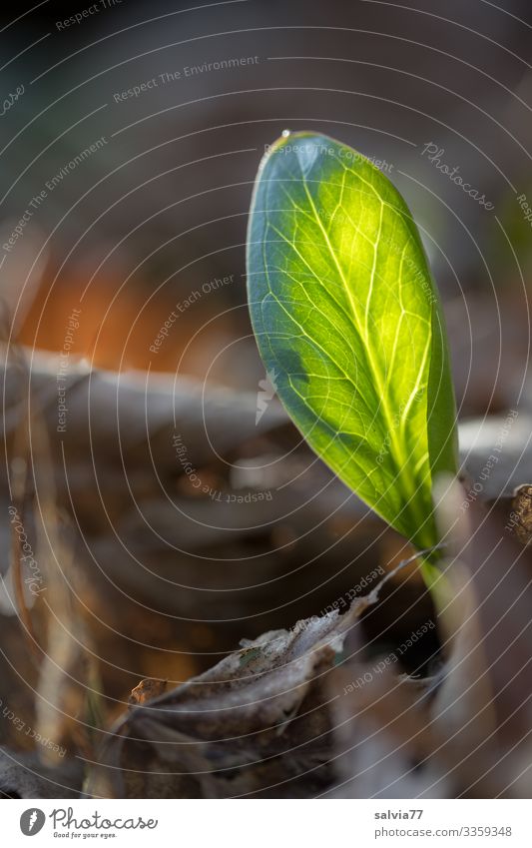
1. Work out how far the young plant sprout is from the camera's viewpoint.
(A) 59mm
(B) 117mm
(B)
2. Work out how far point (61, 123) is from the camera's viewpoint.
(A) 155mm
(B) 315mm
(C) 37mm
(D) 76mm
(A)
3. Work out how far point (91, 541) is from the camera's viewpoint.
(A) 138mm
(B) 630mm
(C) 295mm
(A)
4. Work out how far point (50, 648) is from the camera's viewpoint.
(A) 75mm
(B) 126mm
(B)
5. Work out how far point (495, 7) is from the camera's viewpoint.
(A) 237mm
(B) 90mm
(C) 55mm
(D) 146mm
(D)
6. What distance separates point (50, 648) from the young plant sprout at (351, 328)?
(A) 36mm
(B) 102mm
(C) 51mm
(D) 72mm
(C)
